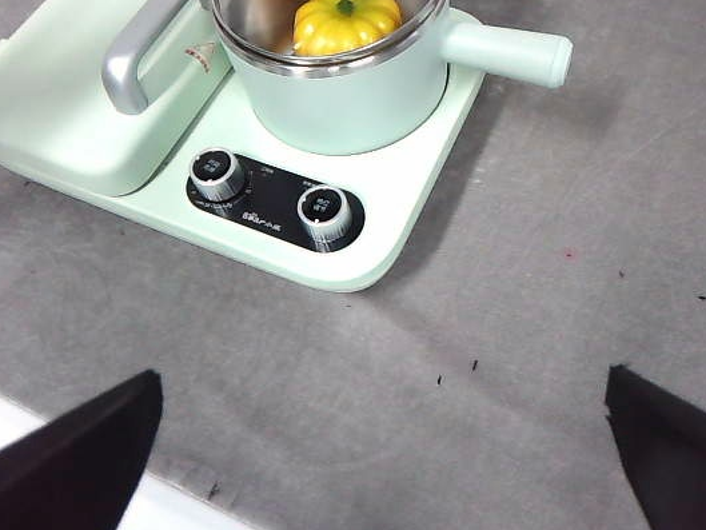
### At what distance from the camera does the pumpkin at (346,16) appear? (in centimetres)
41.5 centimetres

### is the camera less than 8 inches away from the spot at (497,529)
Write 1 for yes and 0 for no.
0

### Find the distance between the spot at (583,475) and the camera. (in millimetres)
363 millimetres

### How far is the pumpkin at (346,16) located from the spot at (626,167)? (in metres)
0.239 metres

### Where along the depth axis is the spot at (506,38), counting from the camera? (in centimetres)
36.9 centimetres

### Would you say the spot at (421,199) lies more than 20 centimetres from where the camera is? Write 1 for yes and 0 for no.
1

